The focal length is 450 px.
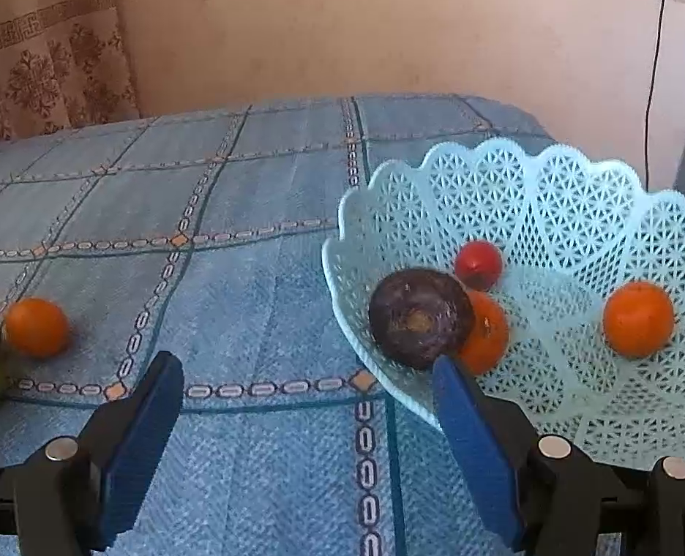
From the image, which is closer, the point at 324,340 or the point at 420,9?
the point at 324,340

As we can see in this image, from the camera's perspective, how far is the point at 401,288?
171mm

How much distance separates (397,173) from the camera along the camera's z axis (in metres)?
0.242

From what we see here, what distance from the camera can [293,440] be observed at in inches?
7.27

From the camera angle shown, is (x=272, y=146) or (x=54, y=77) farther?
(x=54, y=77)

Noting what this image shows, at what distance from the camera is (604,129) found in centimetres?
112.5

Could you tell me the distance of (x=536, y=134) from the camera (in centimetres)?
39.4

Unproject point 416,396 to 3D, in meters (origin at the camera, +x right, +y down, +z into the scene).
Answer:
(0.024, 0.038, 0.139)

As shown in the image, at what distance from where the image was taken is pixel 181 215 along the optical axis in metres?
0.325

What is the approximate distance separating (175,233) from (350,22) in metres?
0.907

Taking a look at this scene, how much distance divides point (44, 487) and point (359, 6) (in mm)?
1136

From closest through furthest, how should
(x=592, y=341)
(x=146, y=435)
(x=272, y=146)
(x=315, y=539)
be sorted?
1. (x=146, y=435)
2. (x=315, y=539)
3. (x=592, y=341)
4. (x=272, y=146)

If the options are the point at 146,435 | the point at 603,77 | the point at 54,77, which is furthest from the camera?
the point at 603,77

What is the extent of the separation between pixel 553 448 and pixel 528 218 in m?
0.211

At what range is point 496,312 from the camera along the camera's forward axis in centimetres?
18.6

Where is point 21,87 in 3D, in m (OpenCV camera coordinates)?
(-0.619, -0.363, 0.652)

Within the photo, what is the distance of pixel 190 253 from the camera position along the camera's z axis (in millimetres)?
289

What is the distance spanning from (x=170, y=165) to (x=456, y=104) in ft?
1.019

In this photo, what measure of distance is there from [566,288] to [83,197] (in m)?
0.391

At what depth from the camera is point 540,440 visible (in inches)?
3.12

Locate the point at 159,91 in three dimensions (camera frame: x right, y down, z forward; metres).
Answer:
(-0.500, -0.512, 1.094)

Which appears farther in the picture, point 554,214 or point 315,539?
point 554,214

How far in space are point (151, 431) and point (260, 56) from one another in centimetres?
113.4
